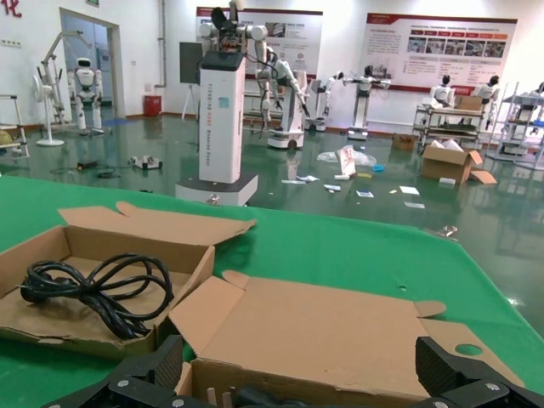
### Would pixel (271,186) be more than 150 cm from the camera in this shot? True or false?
True.

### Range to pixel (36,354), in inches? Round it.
~14 in.

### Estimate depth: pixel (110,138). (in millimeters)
~5463 mm.

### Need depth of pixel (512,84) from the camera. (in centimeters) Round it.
~607 cm.

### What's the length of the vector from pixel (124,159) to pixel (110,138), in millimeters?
~1467 mm.

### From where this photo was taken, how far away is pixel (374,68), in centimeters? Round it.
~639 cm.

